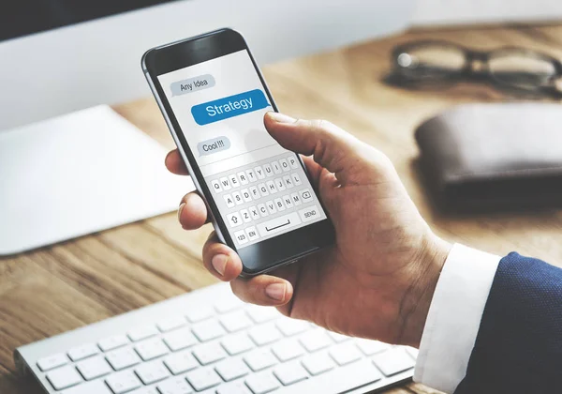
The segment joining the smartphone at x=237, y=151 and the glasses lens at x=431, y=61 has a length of 31.3 centimetres.
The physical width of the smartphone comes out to 5.7 centimetres.
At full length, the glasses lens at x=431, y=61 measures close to 5.0 centimetres.
